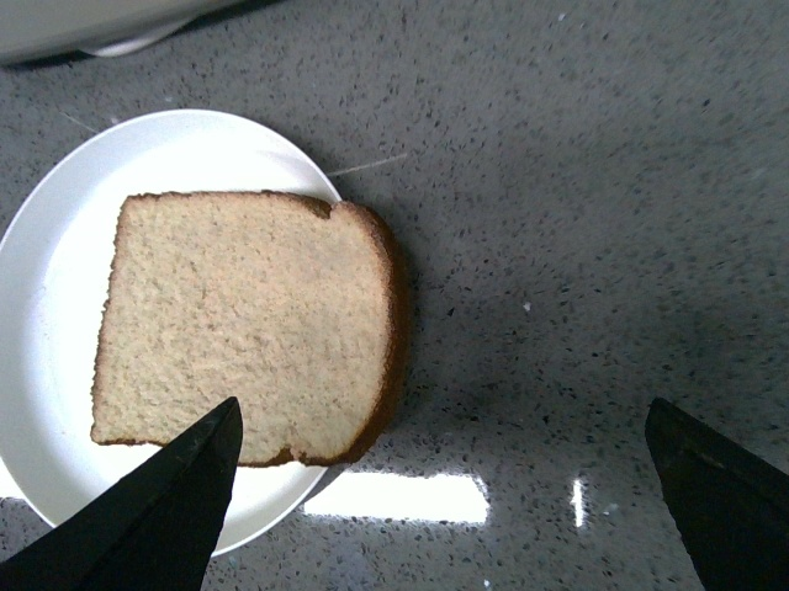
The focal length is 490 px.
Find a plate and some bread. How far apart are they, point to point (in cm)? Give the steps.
Plate: pixel (56, 246), depth ≈ 22.9 cm
Bread: pixel (264, 298), depth ≈ 18.2 cm
Offset in the image plane ≈ 11.4 cm
Depth offset = 22.9 − 18.2 = 4.7 cm
Total distance = √(offset in the image plane² + depth offset²) = √(11.4² + 4.7²) = 12.3 cm
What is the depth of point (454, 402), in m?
0.187
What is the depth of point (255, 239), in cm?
18.7
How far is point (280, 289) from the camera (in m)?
0.179
